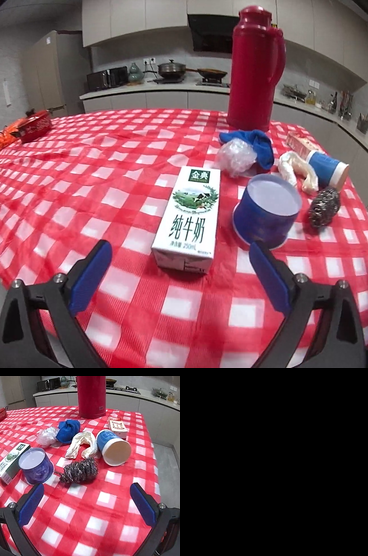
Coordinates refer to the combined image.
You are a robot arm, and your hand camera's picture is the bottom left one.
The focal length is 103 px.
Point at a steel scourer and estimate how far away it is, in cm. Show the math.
Pixel: (79, 470)
Edge pixels: (59, 478), (97, 466)
Apparent size = sqrt((97 - 59)**2 + (478 - 466)**2) = 40 px
True size ~ 7.9 cm
Depth = focal length * true size / apparent size = 103 * 7.9 / 40 = 20.3 cm
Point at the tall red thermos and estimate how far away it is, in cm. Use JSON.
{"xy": [91, 379], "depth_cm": 31.8}
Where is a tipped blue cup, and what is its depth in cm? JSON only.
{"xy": [112, 448], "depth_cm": 21.1}
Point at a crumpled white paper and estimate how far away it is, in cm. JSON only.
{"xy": [92, 443], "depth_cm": 26.5}
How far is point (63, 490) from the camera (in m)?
0.20
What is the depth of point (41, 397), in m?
1.77
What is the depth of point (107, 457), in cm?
22.2
